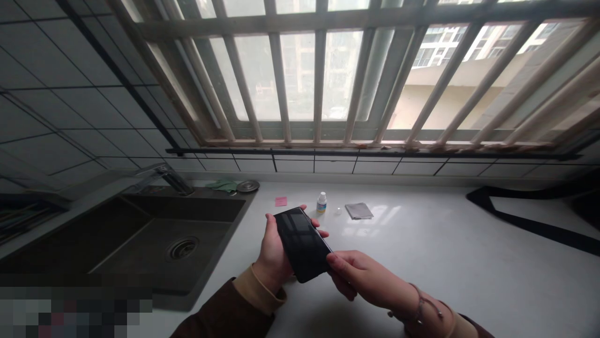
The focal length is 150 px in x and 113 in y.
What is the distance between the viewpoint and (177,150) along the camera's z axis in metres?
0.550

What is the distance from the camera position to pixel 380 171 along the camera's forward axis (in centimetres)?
90.6

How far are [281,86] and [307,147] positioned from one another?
0.239 m

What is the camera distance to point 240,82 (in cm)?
39.7

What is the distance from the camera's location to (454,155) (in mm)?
496

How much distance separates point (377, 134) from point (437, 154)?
0.724 feet

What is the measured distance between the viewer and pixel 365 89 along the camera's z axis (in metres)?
0.491

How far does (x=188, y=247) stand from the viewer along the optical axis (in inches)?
23.98

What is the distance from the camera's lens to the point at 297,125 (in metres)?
0.481

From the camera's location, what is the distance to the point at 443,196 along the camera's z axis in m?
0.542

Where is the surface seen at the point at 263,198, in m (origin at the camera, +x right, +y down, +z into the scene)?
(-0.172, 0.159, 0.634)

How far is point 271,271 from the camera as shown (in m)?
0.252

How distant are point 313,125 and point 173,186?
55.2 centimetres

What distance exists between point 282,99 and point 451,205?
2.307 ft

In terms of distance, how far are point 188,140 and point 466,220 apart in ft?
3.124

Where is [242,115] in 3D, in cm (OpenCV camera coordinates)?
(-220.3, -256.0, 531.2)

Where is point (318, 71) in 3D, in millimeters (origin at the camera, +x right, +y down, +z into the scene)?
(34, -317, 364)
